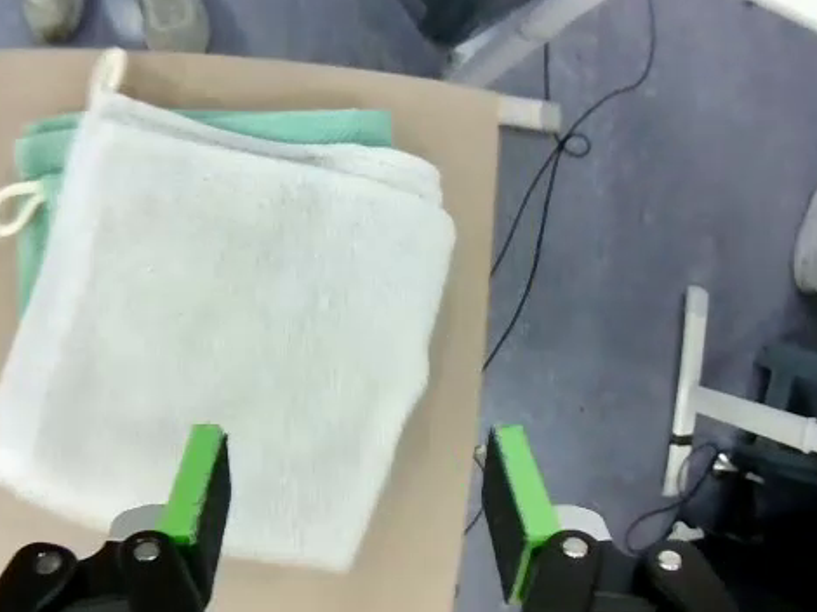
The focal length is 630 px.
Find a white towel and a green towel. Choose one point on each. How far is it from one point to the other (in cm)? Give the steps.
White towel: pixel (244, 286), depth ≈ 24.3 cm
Green towel: pixel (44, 146), depth ≈ 27.0 cm
Gap across the image ≈ 12.1 cm
Depth gap = 27.0 − 24.3 = 2.7 cm
Straight-line distance = √(gap across the image² + depth gap²) = √(12.1² + 2.7²) = 12.4 cm
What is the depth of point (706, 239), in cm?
132.1
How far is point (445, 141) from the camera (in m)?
0.31
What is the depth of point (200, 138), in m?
0.26
